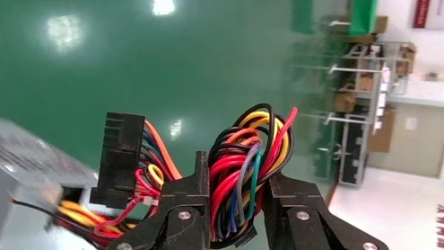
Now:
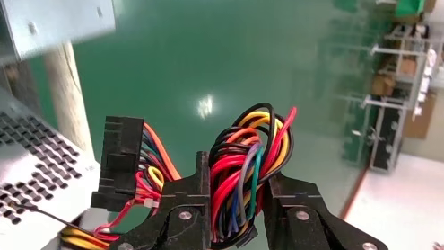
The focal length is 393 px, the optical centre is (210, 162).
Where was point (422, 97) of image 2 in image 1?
[380, 112]
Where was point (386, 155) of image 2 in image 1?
[353, 169]
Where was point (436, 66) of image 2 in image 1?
[391, 82]
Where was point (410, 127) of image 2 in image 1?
[373, 141]
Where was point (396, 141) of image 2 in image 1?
[361, 155]
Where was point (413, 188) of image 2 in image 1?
[381, 200]
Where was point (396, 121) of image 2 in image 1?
[360, 136]
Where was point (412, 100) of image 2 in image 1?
[372, 115]
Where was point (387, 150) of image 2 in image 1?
[353, 165]
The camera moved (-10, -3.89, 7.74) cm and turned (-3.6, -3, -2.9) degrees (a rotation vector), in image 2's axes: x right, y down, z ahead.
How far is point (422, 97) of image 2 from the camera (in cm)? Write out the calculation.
Match in image 1: (380, 112)
Lens distortion: small
With the camera's turn undone = (380, 112) rotated by (3.6, 3, 2.9) degrees = (410, 95)
Parallax in x = 410 - 422 = -12 px
Pixels from centre = 410 - 210 = 200 px
Depth = (focal length * move right - pixels from centre * move ahead) / parallax = (393 * (-10) - 200 * 7.74) / (-12) = (-3930 - 1548) / (-12) = -5478 / (-12) = 456.5 cm
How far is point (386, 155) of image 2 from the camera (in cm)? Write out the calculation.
Match in image 1: (353, 169)
Lens distortion: small
With the camera's turn undone = (353, 169) rotated by (3.6, 3, 2.9) degrees = (377, 152)
Parallax in x = 377 - 386 = -9 px, too small to triangulate
Depth by eye ~ 553.4 cm
